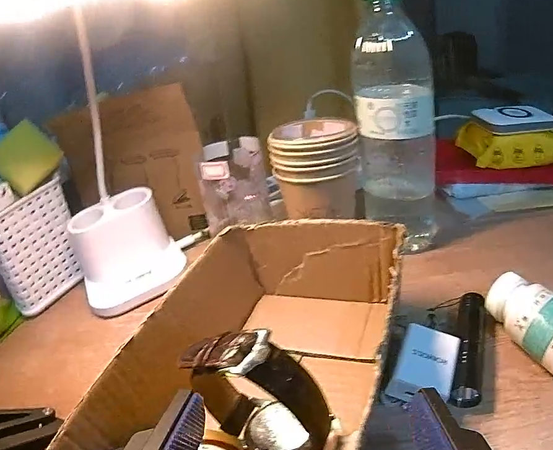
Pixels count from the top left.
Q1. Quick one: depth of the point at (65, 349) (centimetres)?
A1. 28.7 cm, roughly.

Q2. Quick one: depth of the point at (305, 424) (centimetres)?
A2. 13.9 cm, roughly.

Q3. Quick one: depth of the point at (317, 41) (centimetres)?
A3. 41.5 cm, roughly.

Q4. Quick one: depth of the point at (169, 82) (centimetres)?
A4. 31.5 cm, roughly.

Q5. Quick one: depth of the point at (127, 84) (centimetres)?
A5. 41.2 cm, roughly.

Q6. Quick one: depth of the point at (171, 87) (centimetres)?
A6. 31.4 cm, roughly.

